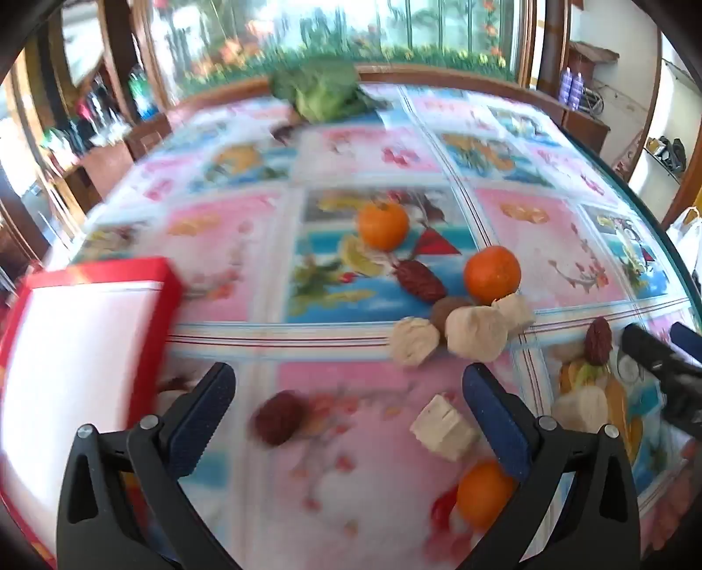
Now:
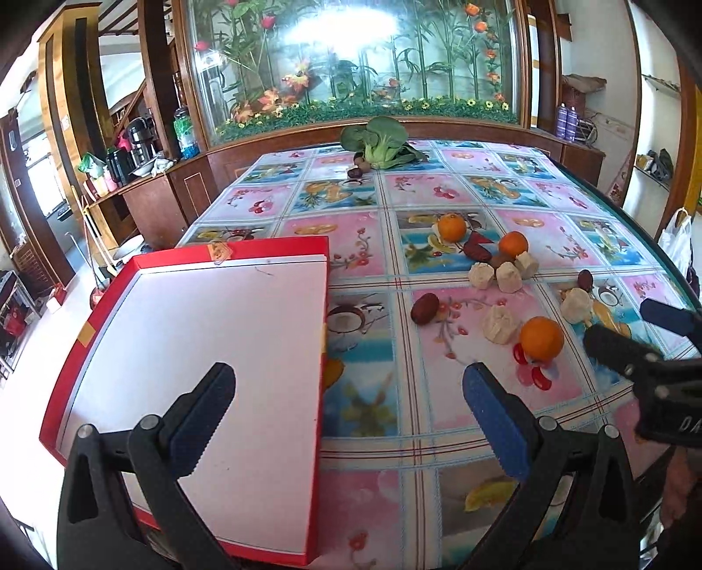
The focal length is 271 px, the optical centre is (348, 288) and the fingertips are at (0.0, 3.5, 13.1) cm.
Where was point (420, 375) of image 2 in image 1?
[255, 533]
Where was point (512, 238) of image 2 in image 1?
[491, 262]
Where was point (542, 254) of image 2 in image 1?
[542, 280]
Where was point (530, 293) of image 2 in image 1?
[506, 377]
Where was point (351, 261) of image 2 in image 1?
[211, 290]
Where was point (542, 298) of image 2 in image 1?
[526, 385]
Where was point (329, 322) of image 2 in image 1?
[153, 405]
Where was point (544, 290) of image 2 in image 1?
[533, 366]
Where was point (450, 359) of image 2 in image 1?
[308, 513]
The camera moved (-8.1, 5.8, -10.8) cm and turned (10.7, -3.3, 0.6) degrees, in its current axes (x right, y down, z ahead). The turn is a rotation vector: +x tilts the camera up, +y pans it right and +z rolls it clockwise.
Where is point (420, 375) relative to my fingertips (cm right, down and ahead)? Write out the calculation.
Match in image 1: (255, 533)
Lens distortion: too large to triangulate
Estimated depth ≈ 16.8 cm
Right of the camera ≈ 4.8 cm
Down from the camera ≈ 5.7 cm
From the fingertips = (right, down, depth) - fingertips = (4.8, 5.7, 16.8) - (0.0, 3.5, 13.1) = (4.8, 2.2, 3.7) cm
Between the fingers? no
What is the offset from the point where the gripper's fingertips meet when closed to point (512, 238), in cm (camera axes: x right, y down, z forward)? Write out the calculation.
Match in image 1: (491, 262)
Lens distortion: too large to triangulate
Estimated depth ≈ 22.4 cm
Right of the camera ≈ 16.0 cm
Down from the camera ≈ -4.9 cm
From the fingertips = (right, down, depth) - fingertips = (16.0, -4.9, 22.4) - (0.0, 3.5, 13.1) = (16.0, -8.4, 9.3) cm
Between the fingers? no
